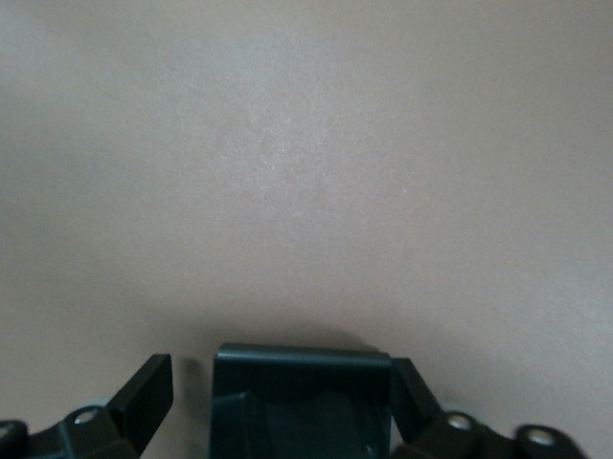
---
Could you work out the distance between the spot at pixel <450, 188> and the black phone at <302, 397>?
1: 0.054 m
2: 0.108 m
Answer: 2
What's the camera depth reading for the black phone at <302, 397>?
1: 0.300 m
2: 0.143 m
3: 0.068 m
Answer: 2
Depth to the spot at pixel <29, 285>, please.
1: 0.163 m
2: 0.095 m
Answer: 1
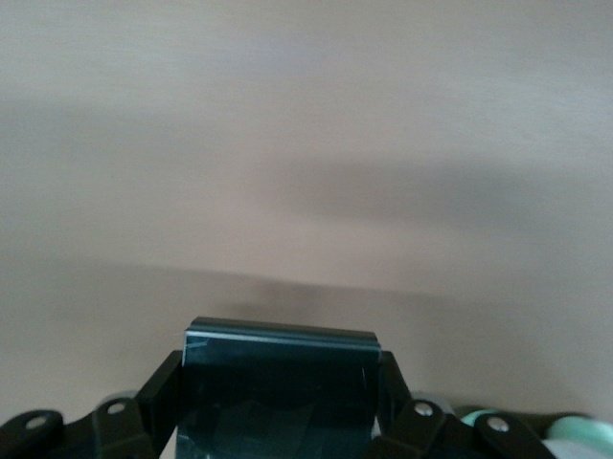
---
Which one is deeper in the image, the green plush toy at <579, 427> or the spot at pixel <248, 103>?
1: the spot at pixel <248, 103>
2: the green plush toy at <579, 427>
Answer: 2
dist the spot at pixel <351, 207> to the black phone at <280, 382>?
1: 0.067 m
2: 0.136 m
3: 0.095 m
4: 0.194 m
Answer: 3
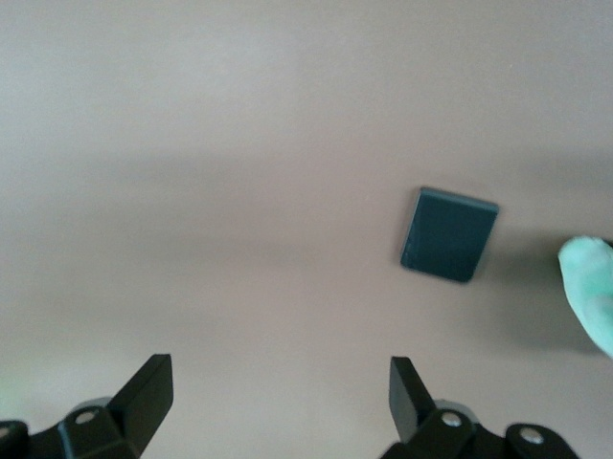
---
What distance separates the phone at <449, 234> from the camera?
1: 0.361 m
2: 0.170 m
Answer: 1
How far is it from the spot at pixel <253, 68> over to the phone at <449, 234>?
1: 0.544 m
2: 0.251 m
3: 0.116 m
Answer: 2
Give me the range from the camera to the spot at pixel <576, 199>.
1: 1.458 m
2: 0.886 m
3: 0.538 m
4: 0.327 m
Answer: 4
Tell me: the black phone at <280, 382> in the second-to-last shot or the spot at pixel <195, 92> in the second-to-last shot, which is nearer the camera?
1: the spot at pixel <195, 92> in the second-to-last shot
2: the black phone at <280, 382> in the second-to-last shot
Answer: 2
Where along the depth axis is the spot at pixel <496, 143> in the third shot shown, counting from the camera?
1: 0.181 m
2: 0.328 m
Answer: 2
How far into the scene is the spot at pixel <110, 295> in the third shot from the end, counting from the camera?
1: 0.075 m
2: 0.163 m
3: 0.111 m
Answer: 2
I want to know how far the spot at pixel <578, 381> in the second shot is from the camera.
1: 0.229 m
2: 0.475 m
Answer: 1
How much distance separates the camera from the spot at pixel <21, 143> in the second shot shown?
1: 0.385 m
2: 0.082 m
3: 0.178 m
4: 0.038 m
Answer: 3
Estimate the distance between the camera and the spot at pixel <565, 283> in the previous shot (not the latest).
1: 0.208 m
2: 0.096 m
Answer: 1
